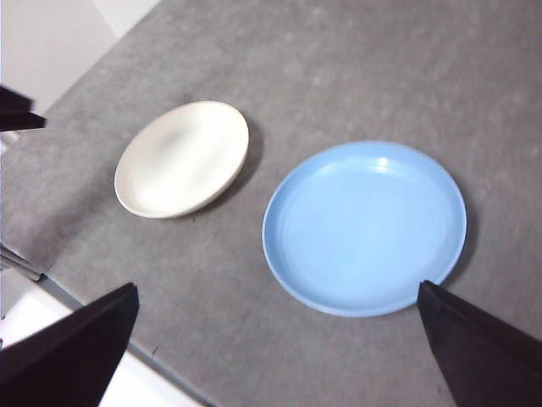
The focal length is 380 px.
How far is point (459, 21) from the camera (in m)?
0.527
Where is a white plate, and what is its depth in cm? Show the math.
Pixel: (181, 161)
Endpoints: (120, 200), (245, 120)
Apparent size = √((245 - 120)² + (200 - 120)²) = 148 px
True size ≈ 19.7 cm
Distance = focal length × true size / apparent size = 380 × 19.7 / 148 = 50.6 cm
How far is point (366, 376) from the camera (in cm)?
32.7
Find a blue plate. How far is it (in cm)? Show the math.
Pixel: (366, 220)
Endpoints: (262, 228), (466, 228)
Apparent size = 466 - 262 = 204 px
True size ≈ 19.7 cm
Distance = focal length × true size / apparent size = 380 × 19.7 / 204 = 36.7 cm
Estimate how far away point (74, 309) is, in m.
0.469
